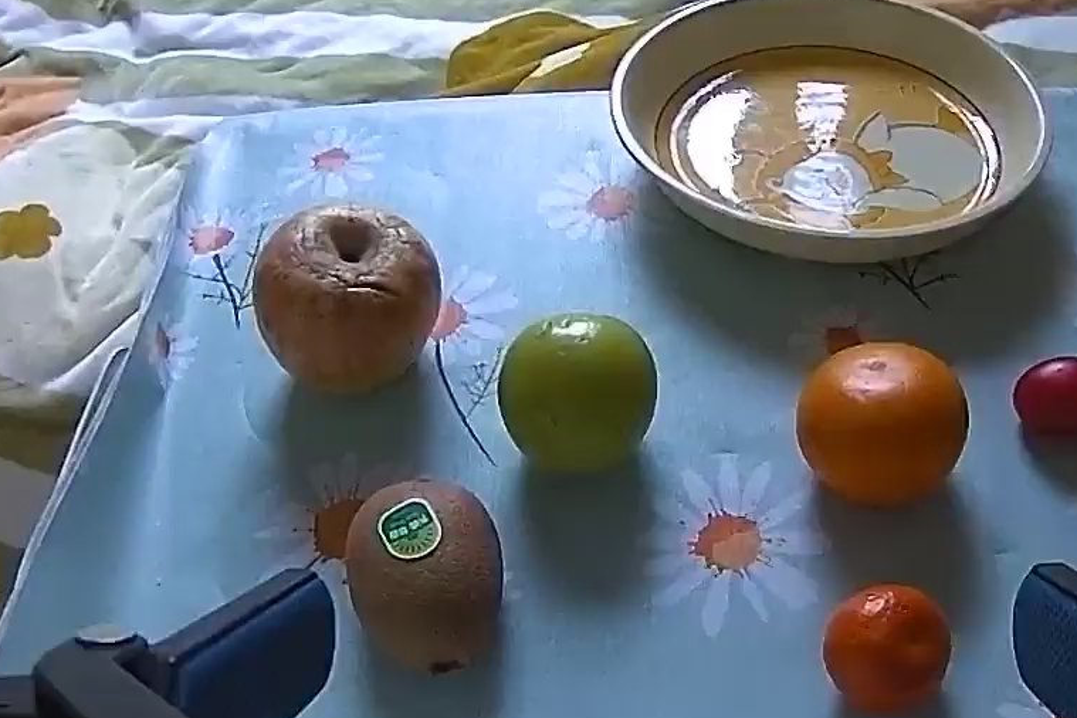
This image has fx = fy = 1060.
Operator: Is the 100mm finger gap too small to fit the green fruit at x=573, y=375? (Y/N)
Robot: N
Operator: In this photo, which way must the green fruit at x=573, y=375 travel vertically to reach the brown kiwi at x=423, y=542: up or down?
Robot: down
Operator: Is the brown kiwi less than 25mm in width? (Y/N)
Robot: N
